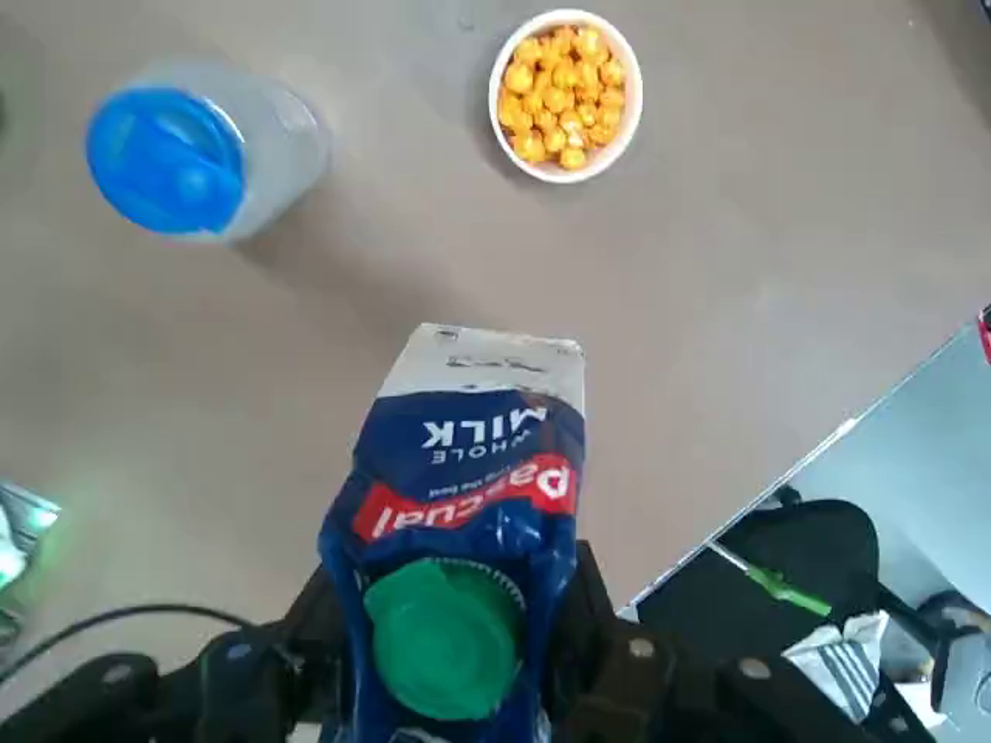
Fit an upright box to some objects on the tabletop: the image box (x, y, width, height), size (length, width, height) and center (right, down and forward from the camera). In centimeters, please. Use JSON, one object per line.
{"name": "clear bottle with blue lid", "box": [85, 60, 245, 181], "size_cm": [7.9, 7.1, 25.0], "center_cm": [-15.4, -14.0, 37.5]}

